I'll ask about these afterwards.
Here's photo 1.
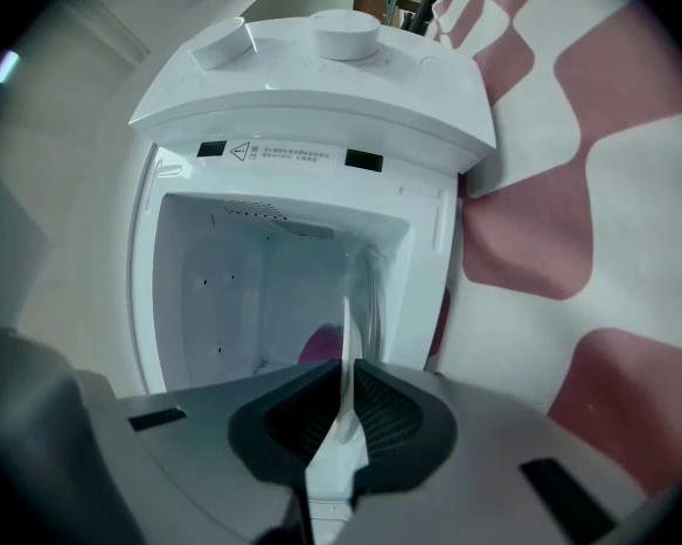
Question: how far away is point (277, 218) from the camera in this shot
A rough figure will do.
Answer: About 17 centimeters

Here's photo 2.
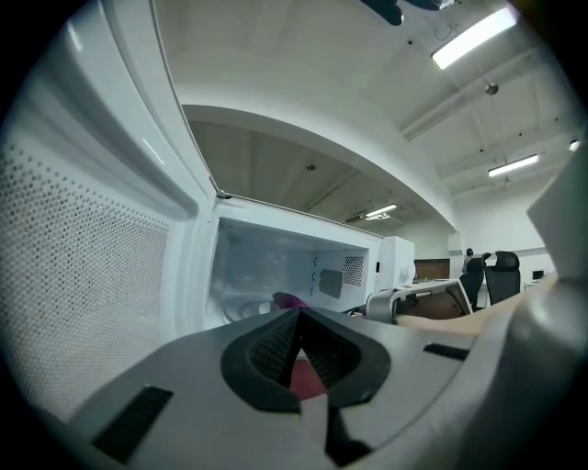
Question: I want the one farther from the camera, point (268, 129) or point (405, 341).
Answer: Point (268, 129)

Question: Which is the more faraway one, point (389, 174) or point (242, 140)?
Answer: Point (242, 140)

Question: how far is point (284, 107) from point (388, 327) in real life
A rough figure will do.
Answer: About 174 centimeters

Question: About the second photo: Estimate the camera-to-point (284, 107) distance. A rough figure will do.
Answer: About 111 centimeters

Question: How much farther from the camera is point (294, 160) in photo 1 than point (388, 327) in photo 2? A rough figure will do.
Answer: 3 centimeters

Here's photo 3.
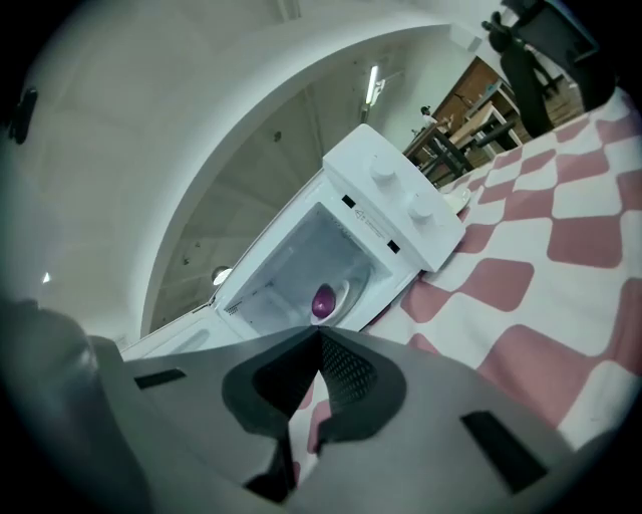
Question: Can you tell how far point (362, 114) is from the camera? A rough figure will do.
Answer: About 333 centimeters

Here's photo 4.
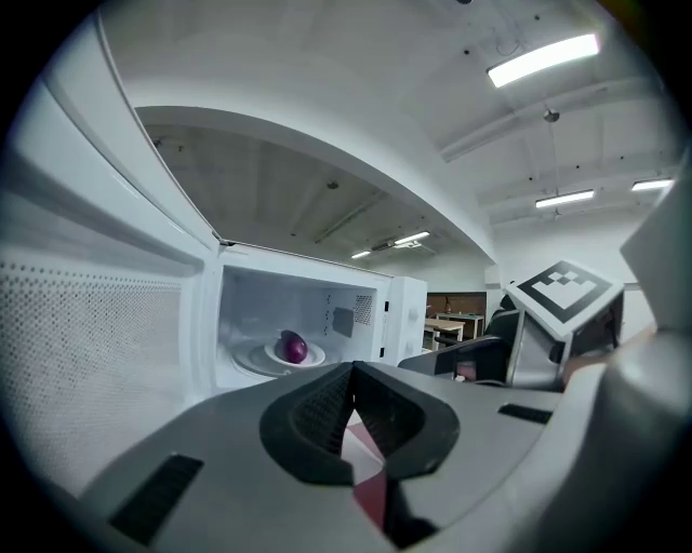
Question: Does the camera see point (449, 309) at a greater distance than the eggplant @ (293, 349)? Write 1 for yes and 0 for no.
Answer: 1

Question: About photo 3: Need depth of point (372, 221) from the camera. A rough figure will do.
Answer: About 23 centimeters

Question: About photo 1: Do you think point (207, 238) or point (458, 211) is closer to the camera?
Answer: Point (458, 211)

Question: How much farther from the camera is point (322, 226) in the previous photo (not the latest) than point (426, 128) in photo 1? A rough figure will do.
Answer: 42 centimeters

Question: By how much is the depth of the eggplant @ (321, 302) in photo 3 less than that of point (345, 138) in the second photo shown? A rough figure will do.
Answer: 102 centimeters

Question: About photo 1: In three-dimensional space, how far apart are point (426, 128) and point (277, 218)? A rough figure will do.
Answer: About 15 centimeters

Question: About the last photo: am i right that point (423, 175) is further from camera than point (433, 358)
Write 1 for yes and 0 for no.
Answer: 1

